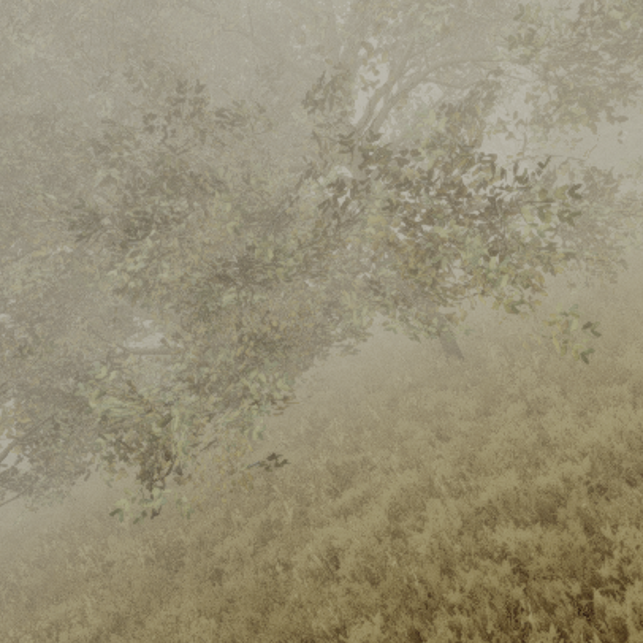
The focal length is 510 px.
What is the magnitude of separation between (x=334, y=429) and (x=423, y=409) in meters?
1.72

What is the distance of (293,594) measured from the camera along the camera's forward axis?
20.3 ft

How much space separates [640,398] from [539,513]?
116 inches

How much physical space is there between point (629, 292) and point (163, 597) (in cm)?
1031

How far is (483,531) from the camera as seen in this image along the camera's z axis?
18.5ft

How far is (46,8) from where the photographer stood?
825cm

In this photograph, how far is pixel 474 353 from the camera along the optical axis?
1185cm

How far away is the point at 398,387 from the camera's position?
10941mm

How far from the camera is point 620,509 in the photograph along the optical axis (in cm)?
517

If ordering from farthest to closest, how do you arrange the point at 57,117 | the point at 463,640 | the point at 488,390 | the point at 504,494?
the point at 57,117 > the point at 488,390 > the point at 504,494 > the point at 463,640

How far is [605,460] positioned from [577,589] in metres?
1.95

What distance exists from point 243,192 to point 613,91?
6807 mm

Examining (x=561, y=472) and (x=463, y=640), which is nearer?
(x=463, y=640)

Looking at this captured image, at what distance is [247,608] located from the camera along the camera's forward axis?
6125 mm

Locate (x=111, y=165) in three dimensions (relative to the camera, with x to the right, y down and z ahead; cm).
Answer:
(-332, -250, 791)

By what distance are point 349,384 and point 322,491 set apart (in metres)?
5.75

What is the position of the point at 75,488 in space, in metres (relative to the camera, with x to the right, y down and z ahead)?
(-7.25, 4.83, 15.77)

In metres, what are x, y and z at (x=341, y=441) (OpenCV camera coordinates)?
(0.39, 2.21, 9.89)

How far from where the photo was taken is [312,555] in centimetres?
685

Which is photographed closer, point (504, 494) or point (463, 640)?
point (463, 640)

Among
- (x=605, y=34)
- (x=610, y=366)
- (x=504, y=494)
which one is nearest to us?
(x=504, y=494)

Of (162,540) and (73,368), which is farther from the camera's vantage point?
(73,368)

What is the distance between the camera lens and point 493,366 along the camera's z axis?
1012 cm
